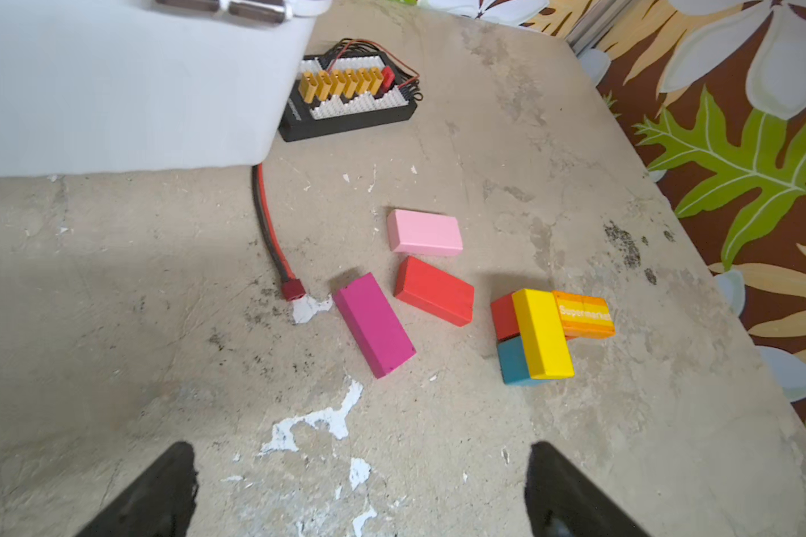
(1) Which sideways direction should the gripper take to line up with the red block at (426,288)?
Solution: right
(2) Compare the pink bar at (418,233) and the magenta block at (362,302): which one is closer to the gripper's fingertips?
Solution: the magenta block
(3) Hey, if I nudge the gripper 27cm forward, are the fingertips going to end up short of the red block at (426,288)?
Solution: no
